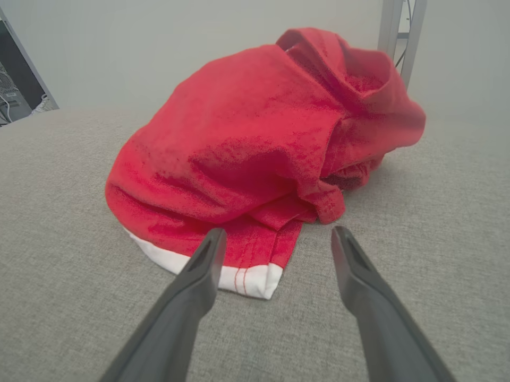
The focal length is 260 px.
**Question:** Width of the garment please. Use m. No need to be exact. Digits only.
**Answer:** 0.16

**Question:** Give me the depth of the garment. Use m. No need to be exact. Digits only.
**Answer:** 0.12

